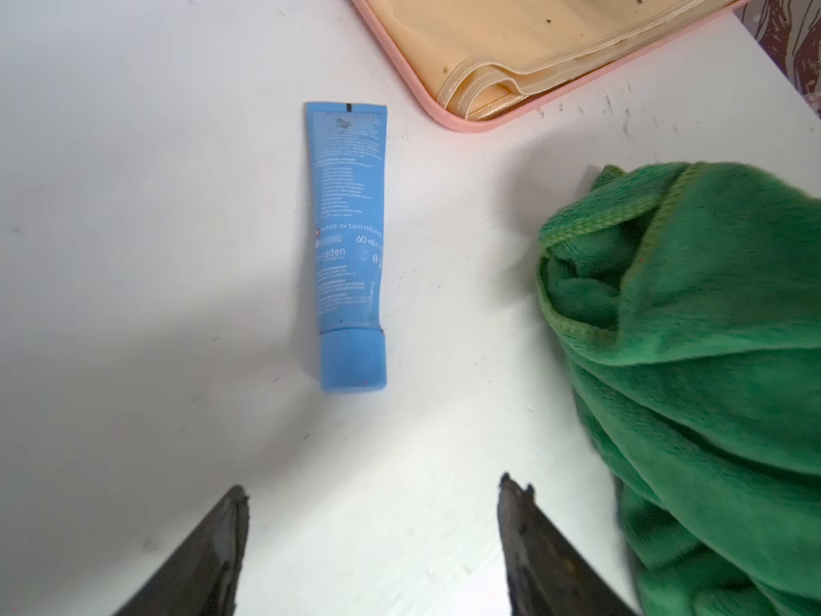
### The green cloth at pixel (704,347) is the goal: which vertical direction on screen gets the blue toothpaste tube there?
down

### The blue toothpaste tube is the target. Which way does the green cloth at pixel (704,347) have to move in the image to reach it, right or left?
left

### Would going 0.08 m forward take the gripper's fingertips beyond the green cloth at pixel (704,347)?
yes

